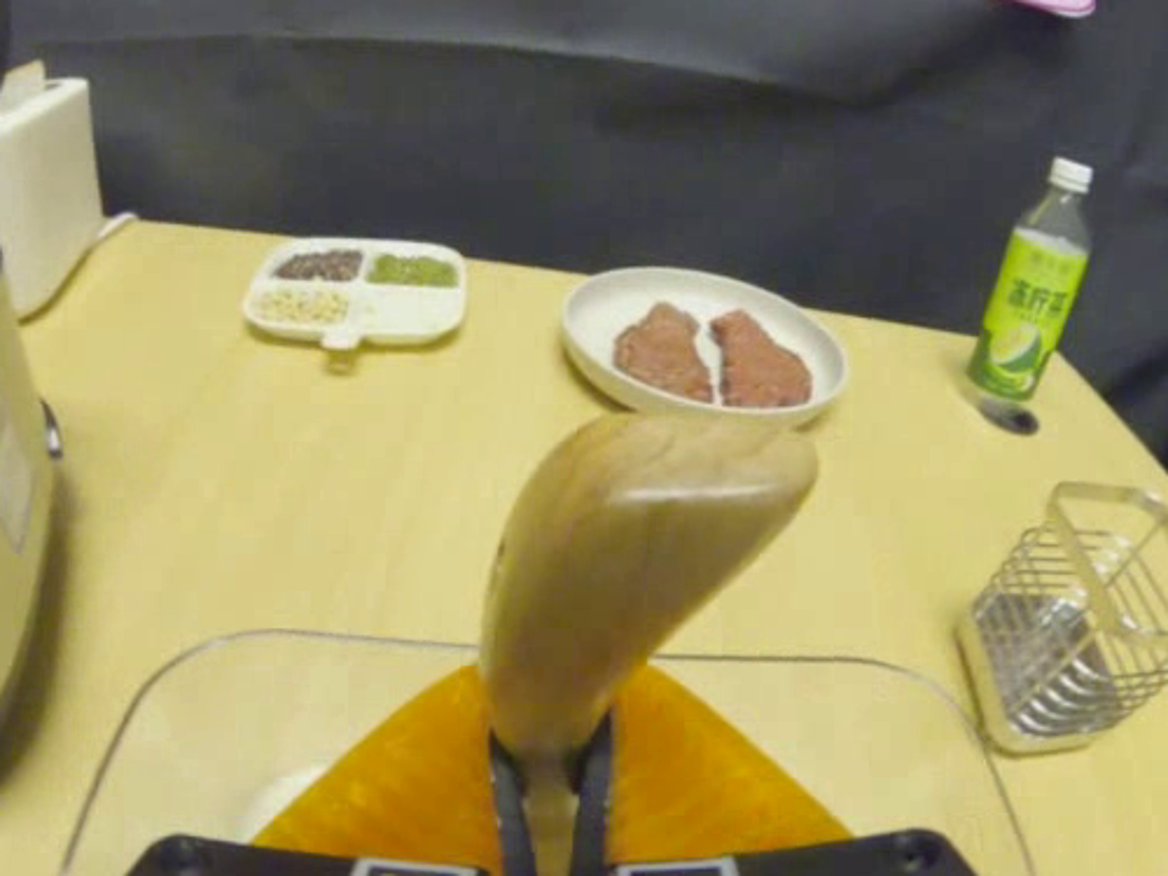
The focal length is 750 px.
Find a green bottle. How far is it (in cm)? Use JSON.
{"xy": [1038, 281], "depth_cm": 44.4}
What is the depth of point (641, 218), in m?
0.746
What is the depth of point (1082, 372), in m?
0.770
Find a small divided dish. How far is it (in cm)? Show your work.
Position in the image: (342, 293)
Edges: (246, 295), (466, 295)
Apparent span = 466 − 246 = 220 px
True span ≈ 16.6 cm
Distance = focal length × true span ÷ apparent span = 750 × 16.6 ÷ 220 = 56.6 cm
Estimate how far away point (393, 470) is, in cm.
39.1
